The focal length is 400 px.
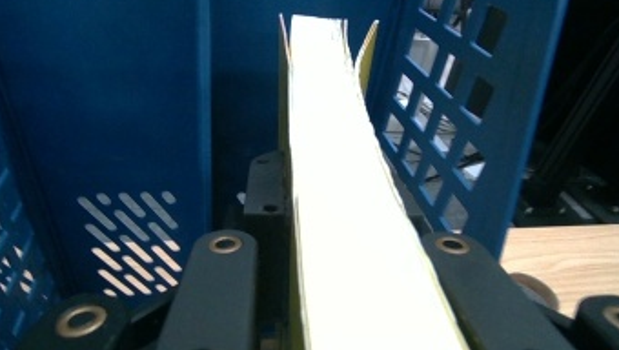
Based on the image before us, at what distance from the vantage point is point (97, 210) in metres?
0.202

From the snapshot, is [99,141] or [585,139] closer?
[99,141]

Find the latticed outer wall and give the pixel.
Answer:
[468, 110]

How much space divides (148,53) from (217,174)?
0.070m

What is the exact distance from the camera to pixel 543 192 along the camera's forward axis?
4.811ft

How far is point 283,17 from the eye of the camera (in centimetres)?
16.6

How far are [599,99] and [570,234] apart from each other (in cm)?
108.6

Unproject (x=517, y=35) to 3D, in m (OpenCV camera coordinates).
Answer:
(0.054, -0.036, 0.107)

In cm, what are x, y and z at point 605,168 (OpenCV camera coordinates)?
(102.4, -2.1, 141.1)

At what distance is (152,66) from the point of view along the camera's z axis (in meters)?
0.166

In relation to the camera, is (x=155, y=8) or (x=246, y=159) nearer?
(x=155, y=8)

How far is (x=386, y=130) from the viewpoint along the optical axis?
0.191 m

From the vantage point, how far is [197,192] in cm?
20.9

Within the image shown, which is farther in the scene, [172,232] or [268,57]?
[172,232]

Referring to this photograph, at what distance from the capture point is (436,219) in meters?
0.139

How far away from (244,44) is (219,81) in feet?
0.066

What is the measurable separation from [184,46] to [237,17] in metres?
0.025

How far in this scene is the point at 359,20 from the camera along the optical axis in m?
0.174
